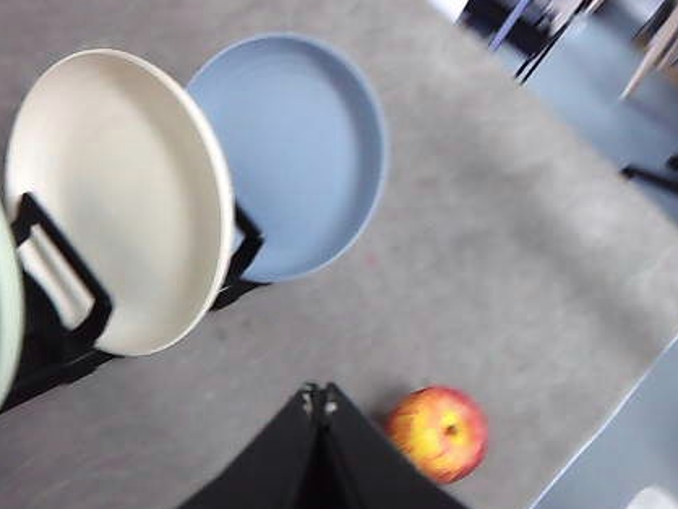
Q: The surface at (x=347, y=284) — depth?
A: 676 mm.
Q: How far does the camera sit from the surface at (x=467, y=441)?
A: 555 mm.
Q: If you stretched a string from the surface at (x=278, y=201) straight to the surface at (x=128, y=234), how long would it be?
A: 139 mm.
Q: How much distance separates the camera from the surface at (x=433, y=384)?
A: 645 mm.
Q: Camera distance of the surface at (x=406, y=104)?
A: 886 mm.
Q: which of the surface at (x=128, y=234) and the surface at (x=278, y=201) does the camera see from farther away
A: The surface at (x=278, y=201).
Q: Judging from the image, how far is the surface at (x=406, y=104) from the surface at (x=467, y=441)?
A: 461 mm.
